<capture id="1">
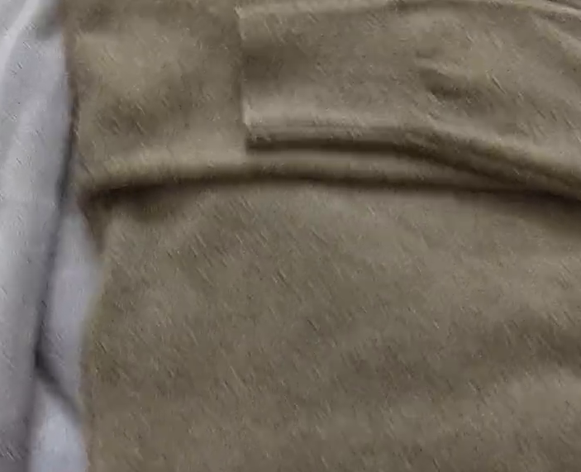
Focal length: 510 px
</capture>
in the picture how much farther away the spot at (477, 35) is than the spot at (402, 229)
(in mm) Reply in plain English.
By about 29 mm.

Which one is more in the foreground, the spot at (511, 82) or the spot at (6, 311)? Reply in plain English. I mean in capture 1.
The spot at (6, 311) is in front.

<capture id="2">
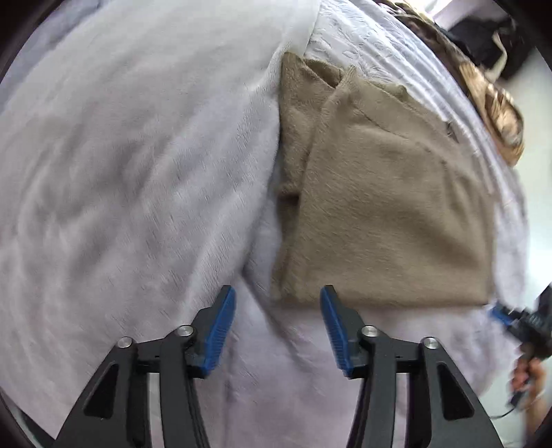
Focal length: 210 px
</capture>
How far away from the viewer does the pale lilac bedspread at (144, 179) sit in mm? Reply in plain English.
Around 126 mm.

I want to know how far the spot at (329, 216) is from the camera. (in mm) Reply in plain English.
About 162 mm.

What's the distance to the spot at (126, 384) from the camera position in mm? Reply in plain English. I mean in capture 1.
Looks like 172 mm.

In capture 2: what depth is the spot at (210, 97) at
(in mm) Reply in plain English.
Roughly 147 mm.

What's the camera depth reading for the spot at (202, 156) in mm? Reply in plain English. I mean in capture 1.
Its depth is about 196 mm.

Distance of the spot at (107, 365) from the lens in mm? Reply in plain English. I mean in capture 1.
Roughly 175 mm.

